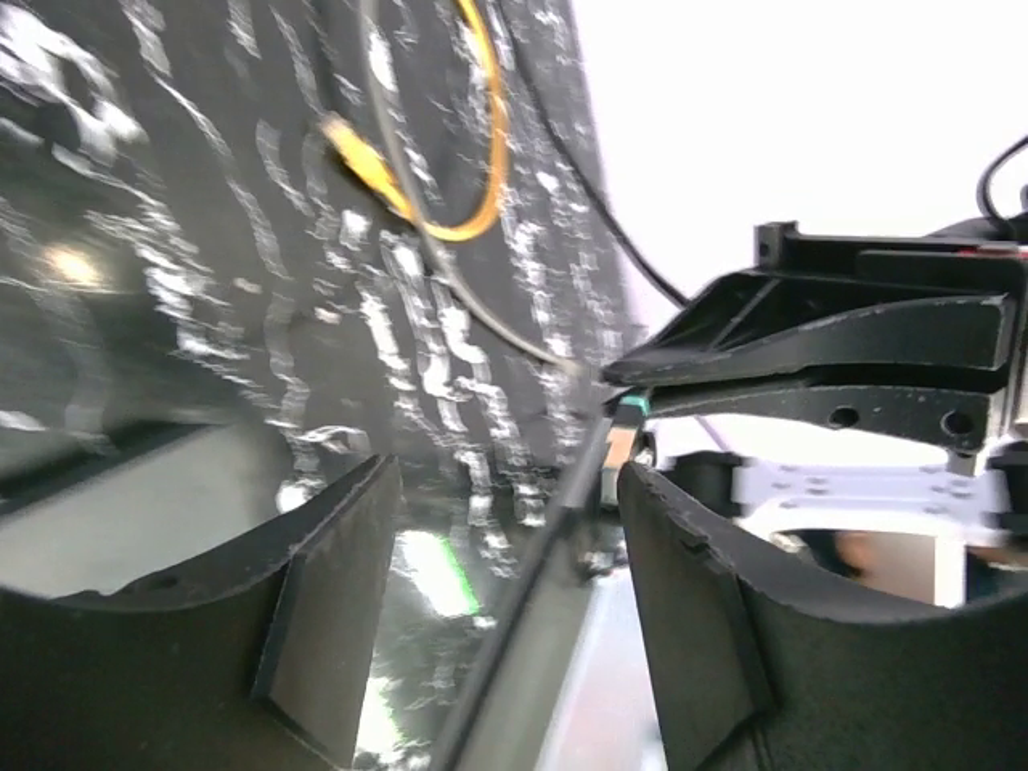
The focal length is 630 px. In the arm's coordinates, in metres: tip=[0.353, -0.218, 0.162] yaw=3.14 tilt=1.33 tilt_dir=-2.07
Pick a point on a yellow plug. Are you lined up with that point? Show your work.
Yellow plug: at (362, 159)
Spot straight below the gripper: (173, 472)
Error right in the image ≈ 0.095 m
Error up in the image ≈ 0.162 m
Image right, in the arm's axes = (cos(yaw), sin(yaw)) = (cos(3.14), sin(3.14)) = (-1.000, 0.002)
Image up, in the arm's axes = (-sin(yaw), cos(yaw)) = (-0.002, -1.000)
Move = error right * image right + error up * image up = 0.095 * (-1.000, 0.002) + 0.162 * (-0.002, -1.000) = (-0.095, -0.162) m
New position = tip + move = (0.353, -0.218) + (-0.095, -0.162) = (0.258, -0.380) m
Length of the move = sqrt((-0.095)^2 + (-0.162)^2) = 0.188 m
Lined up (within 0.02 m)? 0.188 >= 0.02, so no
